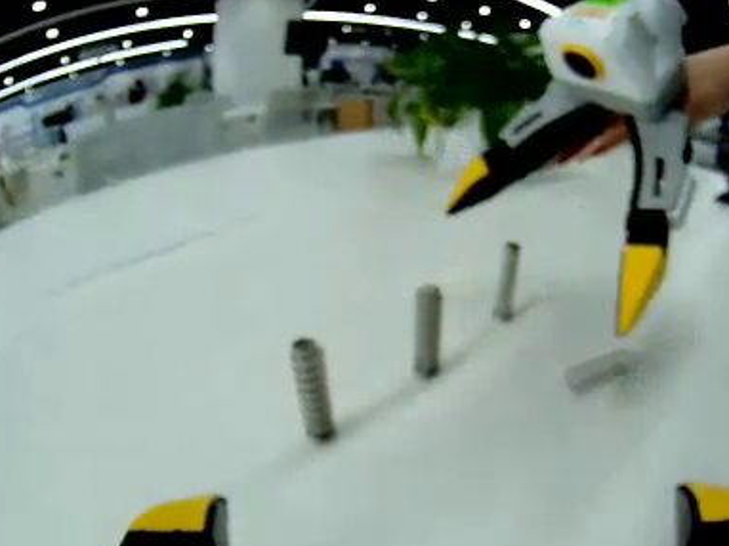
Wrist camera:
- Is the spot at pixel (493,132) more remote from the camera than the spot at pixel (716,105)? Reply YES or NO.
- YES
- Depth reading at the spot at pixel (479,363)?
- Roughly 24.2 centimetres
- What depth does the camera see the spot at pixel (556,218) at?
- Roughly 48.9 centimetres
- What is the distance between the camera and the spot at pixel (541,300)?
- Roughly 30.7 centimetres
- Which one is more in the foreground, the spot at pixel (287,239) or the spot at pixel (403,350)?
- The spot at pixel (403,350)
